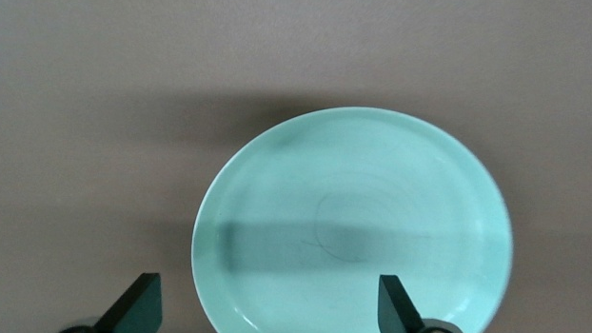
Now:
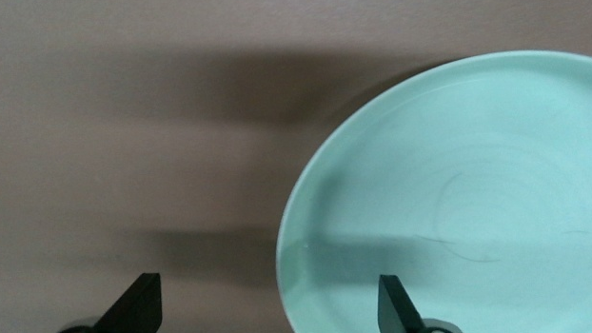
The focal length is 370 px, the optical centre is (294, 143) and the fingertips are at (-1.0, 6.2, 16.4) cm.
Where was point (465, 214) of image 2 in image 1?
[337, 224]
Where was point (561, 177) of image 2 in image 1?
[403, 196]
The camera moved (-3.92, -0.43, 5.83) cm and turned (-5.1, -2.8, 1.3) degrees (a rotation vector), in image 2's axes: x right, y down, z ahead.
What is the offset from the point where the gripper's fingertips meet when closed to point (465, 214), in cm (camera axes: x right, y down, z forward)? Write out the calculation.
In image 1: (337, 224)
Lens distortion: small
Without the rotation = (337, 224) rotated by (5.1, 2.8, -1.3) degrees = (356, 189)
Parallax in x = 356 - 465 = -109 px
Pixels from centre = 356 - 294 = 62 px
Depth = (focal length * move right - pixels from centre * move ahead) / parallax = (370 * (-3.92) - 62 * 5.83) / (-109) = (-1450.4 - 361.46) / (-109) = -1811.86 / (-109) = 16.6 cm
Right of the camera = (x - centre x) * depth / focal length = (465 - 294) * 16.6 / 370 = 7.7 cm
Down from the camera = (y - centre y) * depth / focal length = (214 - 143) * 16.6 / 370 = 3.2 cm
Offset = (right, down, depth) - fingertips = (7.7, 3.2, 16.6) - (-1.0, 6.2, 16.4) = (8.7, -3.0, 0.2) cm
Between the fingers? no
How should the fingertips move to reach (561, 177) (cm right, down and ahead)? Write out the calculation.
In image 1: (403, 196)
Lens distortion: small
Without the rotation = (403, 196) rotated by (5.1, 2.8, -1.3) degrees = (423, 161)
Parallax in x = 423 - 561 = -138 px
Pixels from centre = 423 - 294 = 129 px
Depth = (focal length * move right - pixels from centre * move ahead) / parallax = (370 * (-3.92) - 129 * 5.83) / (-138) = (-1450.4 - 752.07) / (-138) = -2202.47 / (-138) = 16.0 cm
Right of the camera = (x - centre x) * depth / focal length = (561 - 294) * 16.0 / 370 = 11.5 cm
Down from the camera = (y - centre y) * depth / focal length = (177 - 143) * 16.0 / 370 = 1.5 cm
Offset = (right, down, depth) - fingertips = (11.5, 1.5, 16.0) - (-1.0, 6.2, 16.4) = (12.5, -4.7, -0.4) cm
Between the fingers? no
